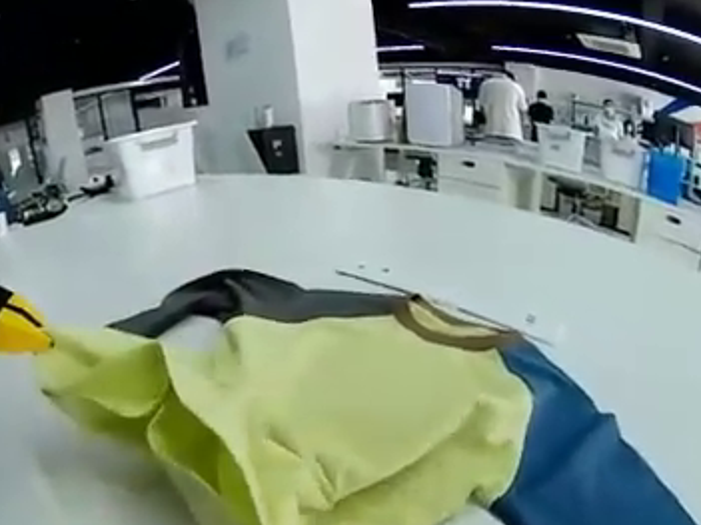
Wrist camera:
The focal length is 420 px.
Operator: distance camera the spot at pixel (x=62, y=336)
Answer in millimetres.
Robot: approximately 236mm
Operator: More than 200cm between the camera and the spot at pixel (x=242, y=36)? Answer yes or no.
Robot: yes
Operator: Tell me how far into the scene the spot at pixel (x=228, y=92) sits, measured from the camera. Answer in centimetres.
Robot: approximately 303.8cm
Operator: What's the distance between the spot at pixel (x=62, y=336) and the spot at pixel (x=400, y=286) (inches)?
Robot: approximately 14.9in
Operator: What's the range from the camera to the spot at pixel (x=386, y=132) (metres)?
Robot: approximately 2.641m
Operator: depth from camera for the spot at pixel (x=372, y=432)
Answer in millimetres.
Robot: approximately 269mm
